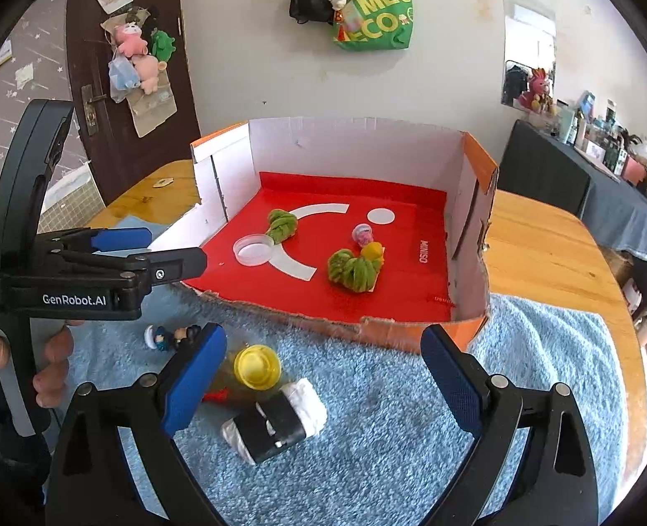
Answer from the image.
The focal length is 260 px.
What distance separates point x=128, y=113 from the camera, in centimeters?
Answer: 85.9
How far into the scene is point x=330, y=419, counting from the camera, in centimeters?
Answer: 14.1
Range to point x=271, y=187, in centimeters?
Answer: 35.6
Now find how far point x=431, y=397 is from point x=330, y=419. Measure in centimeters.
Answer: 6.8
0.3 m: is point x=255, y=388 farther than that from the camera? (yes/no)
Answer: no
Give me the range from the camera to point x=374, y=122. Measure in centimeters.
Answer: 26.2
